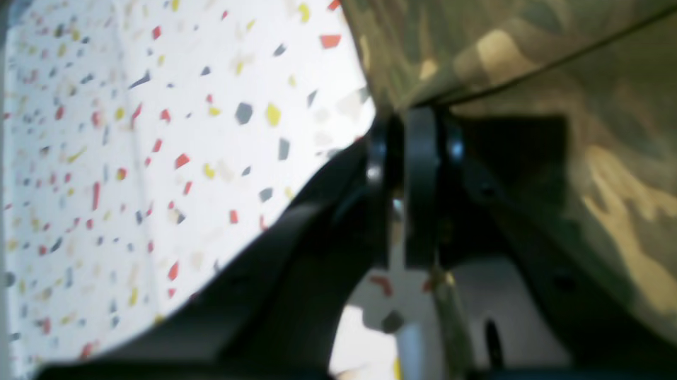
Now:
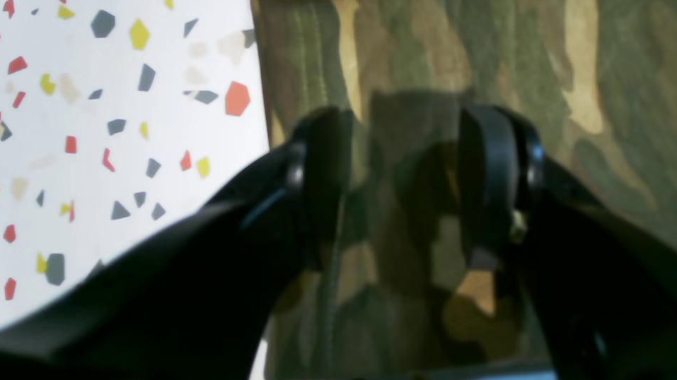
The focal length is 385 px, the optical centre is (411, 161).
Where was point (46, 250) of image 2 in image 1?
hidden
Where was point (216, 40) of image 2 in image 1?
[335, 104]
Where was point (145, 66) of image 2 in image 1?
[281, 138]
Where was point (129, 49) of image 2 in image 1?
[266, 128]
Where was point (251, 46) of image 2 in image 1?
[366, 101]
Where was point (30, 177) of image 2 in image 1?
[205, 250]
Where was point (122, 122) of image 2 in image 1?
[270, 190]
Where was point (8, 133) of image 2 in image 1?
[182, 217]
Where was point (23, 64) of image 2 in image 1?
[187, 159]
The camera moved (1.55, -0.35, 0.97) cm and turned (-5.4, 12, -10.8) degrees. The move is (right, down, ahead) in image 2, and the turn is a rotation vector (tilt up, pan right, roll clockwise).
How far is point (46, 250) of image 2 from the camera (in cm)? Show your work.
In image 1: hidden, so can't triangulate
Estimated depth ≈ 17.0 cm
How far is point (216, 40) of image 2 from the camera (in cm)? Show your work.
In image 1: (335, 104)
Lens distortion: small
With the camera's turn undone = (335, 104) rotated by (5.4, -12, 10.8) degrees = (261, 39)
Shift in x = 261 − 216 = 45 px
Pixels from centre = 261 − 411 = -150 px
Depth = (focal length × move right − pixels from centre × move ahead) / shift = (385 × 1.55 − (-150) × 0.97) / 45 = (596.75 − (-145.5)) / 45 = 742.25 / 45 = 16.5 cm
